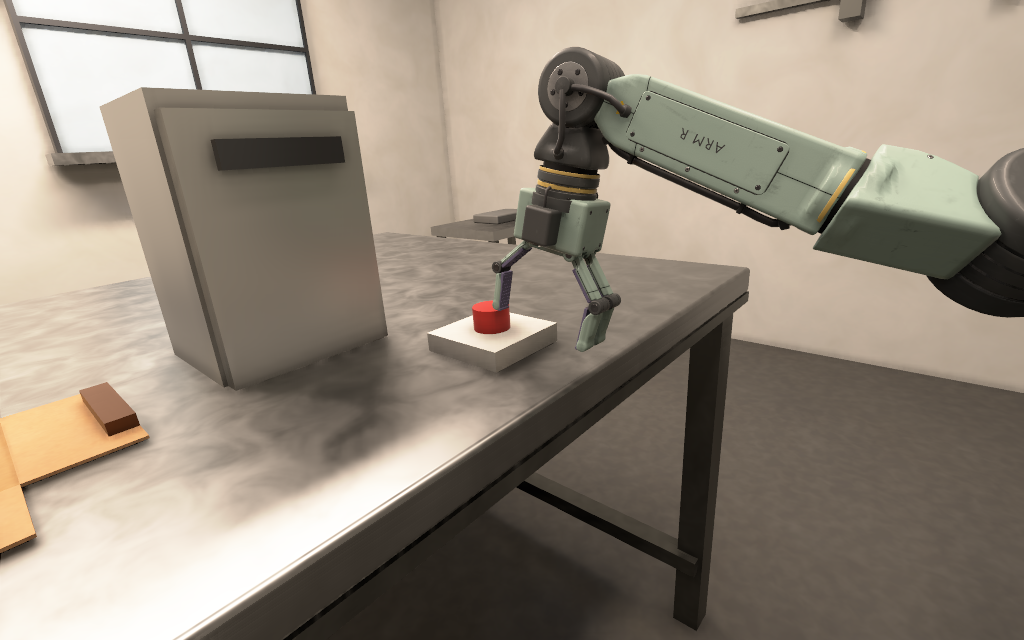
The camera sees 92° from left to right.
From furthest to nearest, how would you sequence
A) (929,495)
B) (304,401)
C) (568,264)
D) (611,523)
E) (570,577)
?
(929,495) → (570,577) → (611,523) → (568,264) → (304,401)

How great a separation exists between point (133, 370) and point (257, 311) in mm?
227

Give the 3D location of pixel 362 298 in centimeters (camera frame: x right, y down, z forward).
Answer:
(-20.3, -2.9, 67.0)

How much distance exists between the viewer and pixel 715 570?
1.379 metres

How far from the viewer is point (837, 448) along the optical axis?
6.151 ft

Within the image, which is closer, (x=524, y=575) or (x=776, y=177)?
(x=776, y=177)

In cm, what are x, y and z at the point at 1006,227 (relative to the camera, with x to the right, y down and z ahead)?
(32.5, -6.1, 32.4)

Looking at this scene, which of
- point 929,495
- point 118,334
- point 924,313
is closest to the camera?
point 118,334

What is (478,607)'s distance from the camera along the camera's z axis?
131.1 centimetres

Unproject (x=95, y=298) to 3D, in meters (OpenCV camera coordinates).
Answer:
(-0.874, -0.045, 1.035)

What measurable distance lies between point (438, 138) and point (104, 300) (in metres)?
3.305

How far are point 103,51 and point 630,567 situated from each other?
316.9 centimetres

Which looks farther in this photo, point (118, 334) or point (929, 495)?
point (929, 495)

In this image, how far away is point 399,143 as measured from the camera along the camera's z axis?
12.200 ft

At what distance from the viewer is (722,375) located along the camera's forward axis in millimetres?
1009

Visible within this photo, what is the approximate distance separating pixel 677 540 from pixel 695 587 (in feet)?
0.357

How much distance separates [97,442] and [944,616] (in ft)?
5.717

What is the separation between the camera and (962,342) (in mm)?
2263

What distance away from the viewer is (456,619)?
128.1 cm

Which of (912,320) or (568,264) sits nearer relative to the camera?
(568,264)

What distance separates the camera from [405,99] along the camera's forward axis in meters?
3.693

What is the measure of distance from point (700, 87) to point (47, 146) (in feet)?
10.648

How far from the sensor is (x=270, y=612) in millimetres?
305
